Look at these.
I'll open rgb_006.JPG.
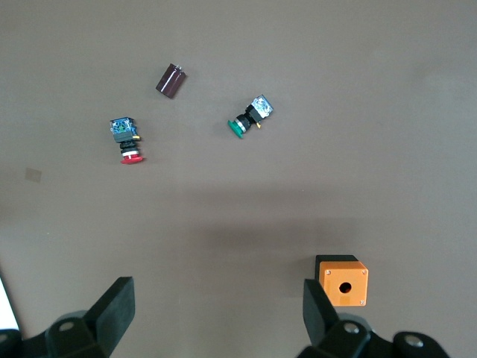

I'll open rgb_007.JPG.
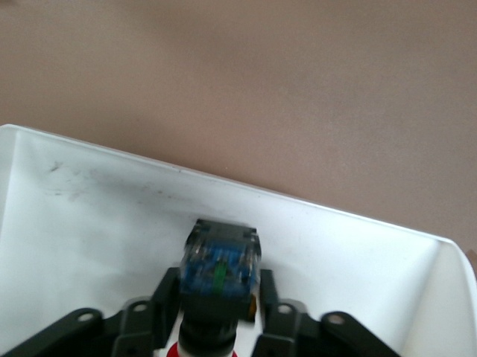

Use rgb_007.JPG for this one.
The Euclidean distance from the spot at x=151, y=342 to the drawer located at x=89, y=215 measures 10.6 cm.
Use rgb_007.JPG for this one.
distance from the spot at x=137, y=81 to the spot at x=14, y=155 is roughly 16.0 cm
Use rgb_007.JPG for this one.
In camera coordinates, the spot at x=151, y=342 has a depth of 9.1 cm.
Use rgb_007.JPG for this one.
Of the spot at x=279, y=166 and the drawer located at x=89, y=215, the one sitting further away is the spot at x=279, y=166.
